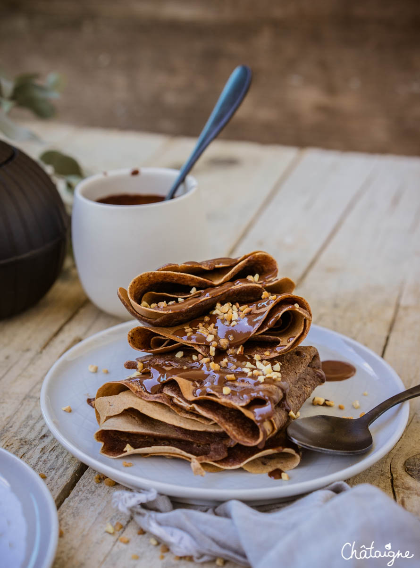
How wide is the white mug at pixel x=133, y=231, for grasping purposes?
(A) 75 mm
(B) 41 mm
(A) 75 mm
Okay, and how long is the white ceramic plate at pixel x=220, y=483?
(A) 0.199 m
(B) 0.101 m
(A) 0.199 m
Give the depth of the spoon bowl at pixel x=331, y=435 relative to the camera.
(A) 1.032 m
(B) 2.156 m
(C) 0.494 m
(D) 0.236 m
(C) 0.494 m
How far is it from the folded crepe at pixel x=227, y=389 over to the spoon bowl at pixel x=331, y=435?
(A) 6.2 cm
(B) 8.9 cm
(A) 6.2 cm
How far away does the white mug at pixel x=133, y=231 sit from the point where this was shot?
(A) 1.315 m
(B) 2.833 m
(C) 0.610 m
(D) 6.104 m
(C) 0.610 m
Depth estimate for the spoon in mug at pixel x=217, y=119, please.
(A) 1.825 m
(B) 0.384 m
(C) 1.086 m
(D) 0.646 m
(D) 0.646 m
